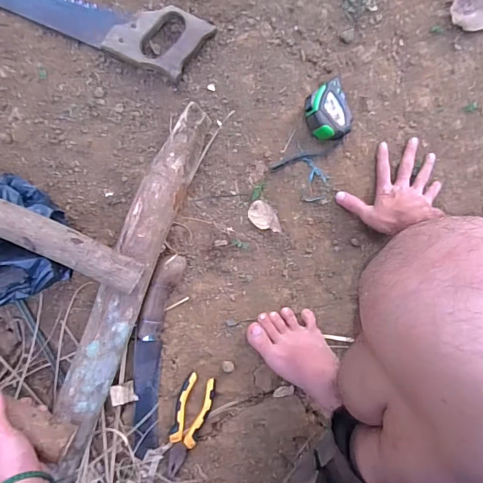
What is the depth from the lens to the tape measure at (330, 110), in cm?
60.5
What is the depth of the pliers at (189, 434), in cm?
60.8
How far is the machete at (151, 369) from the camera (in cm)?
59.3
